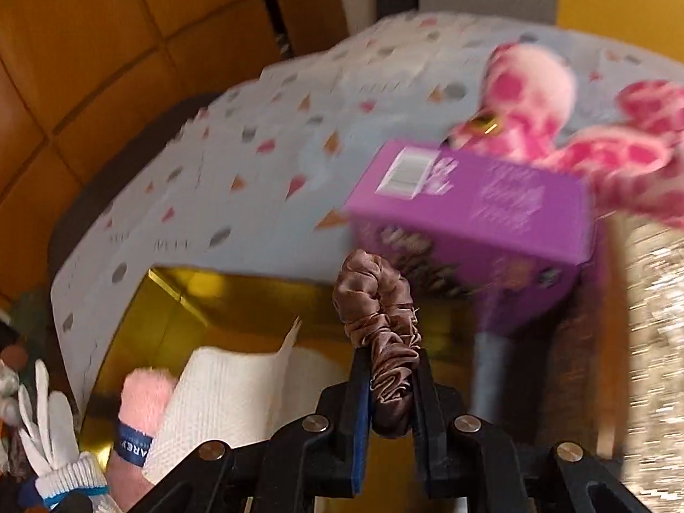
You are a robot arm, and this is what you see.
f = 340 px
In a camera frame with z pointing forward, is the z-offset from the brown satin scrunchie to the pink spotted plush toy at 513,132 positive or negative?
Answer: positive
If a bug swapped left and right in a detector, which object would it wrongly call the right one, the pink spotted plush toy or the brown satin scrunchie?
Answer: the brown satin scrunchie
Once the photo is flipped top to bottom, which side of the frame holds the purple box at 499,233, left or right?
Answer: right
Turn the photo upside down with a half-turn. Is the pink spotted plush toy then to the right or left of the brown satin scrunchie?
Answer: left
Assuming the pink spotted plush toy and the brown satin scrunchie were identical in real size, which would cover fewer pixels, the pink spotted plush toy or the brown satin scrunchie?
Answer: the pink spotted plush toy
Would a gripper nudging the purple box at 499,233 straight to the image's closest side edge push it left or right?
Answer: right
